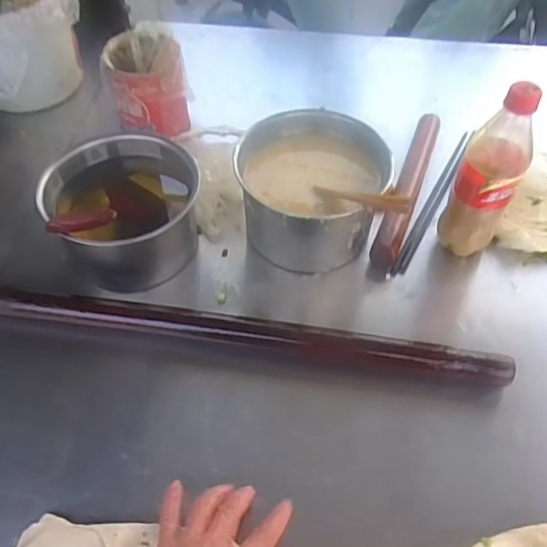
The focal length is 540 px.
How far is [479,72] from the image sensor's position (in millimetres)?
1403

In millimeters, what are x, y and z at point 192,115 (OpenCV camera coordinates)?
(-121, -234, 802)

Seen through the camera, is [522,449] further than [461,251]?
No

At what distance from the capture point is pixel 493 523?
0.51m

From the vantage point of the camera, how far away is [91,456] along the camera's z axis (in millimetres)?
513

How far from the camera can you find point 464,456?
0.54 meters

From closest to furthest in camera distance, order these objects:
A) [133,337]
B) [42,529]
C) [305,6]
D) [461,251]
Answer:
[42,529] → [133,337] → [461,251] → [305,6]

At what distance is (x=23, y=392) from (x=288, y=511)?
291 mm

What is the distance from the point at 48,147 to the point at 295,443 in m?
0.62

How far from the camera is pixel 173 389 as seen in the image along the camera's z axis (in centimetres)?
54.9

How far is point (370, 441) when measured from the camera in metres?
0.55

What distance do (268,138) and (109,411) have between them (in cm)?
34.8

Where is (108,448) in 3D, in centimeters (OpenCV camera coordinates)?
(-15.9, 16.8, 51.7)

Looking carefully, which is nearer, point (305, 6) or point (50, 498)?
point (50, 498)

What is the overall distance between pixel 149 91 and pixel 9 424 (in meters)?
0.43

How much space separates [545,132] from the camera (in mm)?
1263

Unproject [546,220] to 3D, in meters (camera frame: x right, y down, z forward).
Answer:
(0.331, -0.065, 0.654)

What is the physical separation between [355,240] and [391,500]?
277 mm

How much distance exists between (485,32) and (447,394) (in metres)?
1.24

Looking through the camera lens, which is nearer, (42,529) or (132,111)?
(42,529)

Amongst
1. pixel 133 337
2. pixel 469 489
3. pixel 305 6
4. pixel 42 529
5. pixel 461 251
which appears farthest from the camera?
pixel 305 6

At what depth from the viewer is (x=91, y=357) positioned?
56.4 cm

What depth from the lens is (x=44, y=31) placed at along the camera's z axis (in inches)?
30.47
